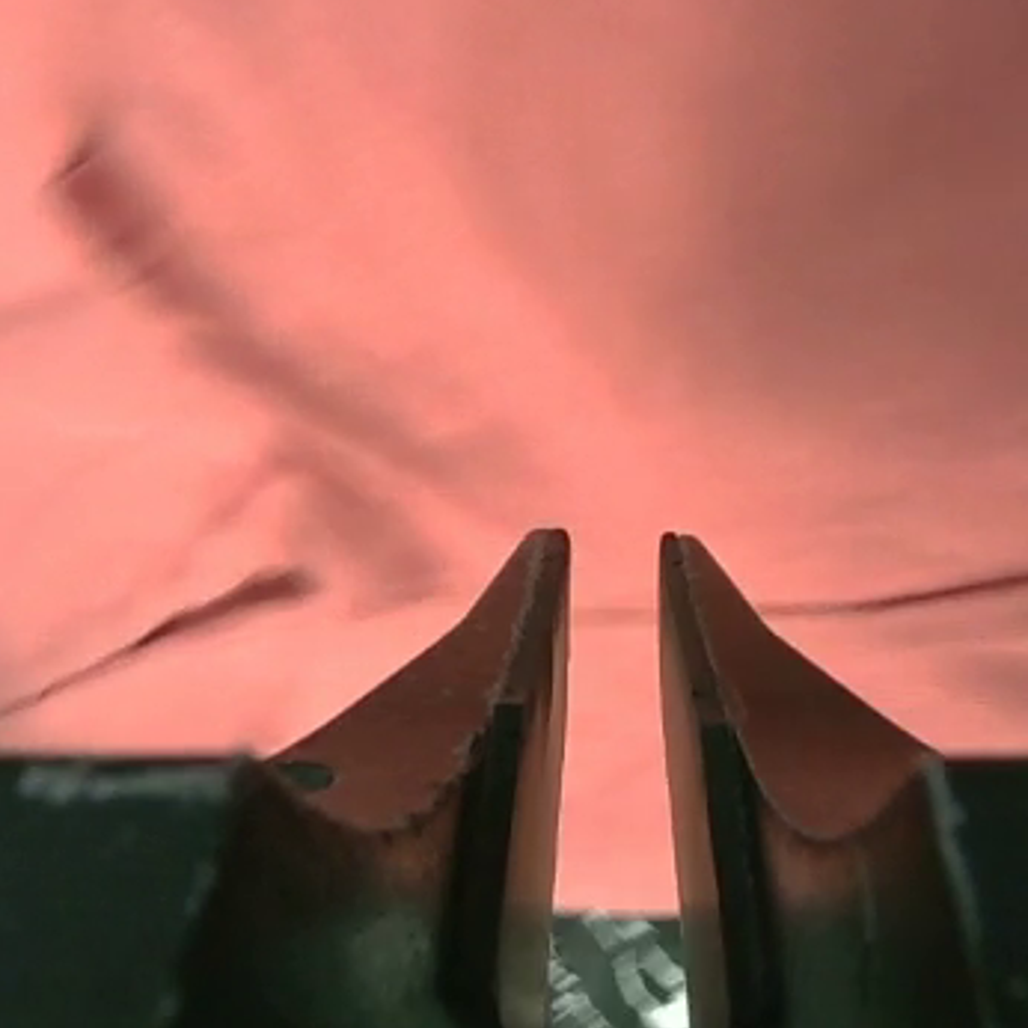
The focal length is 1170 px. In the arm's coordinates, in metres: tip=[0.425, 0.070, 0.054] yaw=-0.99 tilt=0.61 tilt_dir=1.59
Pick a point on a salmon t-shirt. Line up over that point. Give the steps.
Salmon t-shirt: at (940, 147)
Going straight down, the gripper lands at: (741, 419)
Offset right in the picture ≈ 0.025 m
Offset up in the picture ≈ 0.048 m
Picture right, in the arm's axes = (cos(yaw), sin(yaw)) = (cos(-0.99), sin(-0.99)) = (0.549, -0.836)
Picture up, in the arm's axes = (-sin(yaw), cos(yaw)) = (0.836, 0.549)
Move = offset right · picture right + offset up · picture up = 0.025 · (0.549, -0.836) + 0.048 · (0.836, 0.549) = (0.054, 0.005) m
New position = tip + move = (0.425, 0.070) + (0.054, 0.005) = (0.479, 0.075) m
Distance to move = √(0.054² + 0.005²) = 0.054 m
Lined up before moving (within 0.02 m)? 0.054 ≥ 0.02, so no
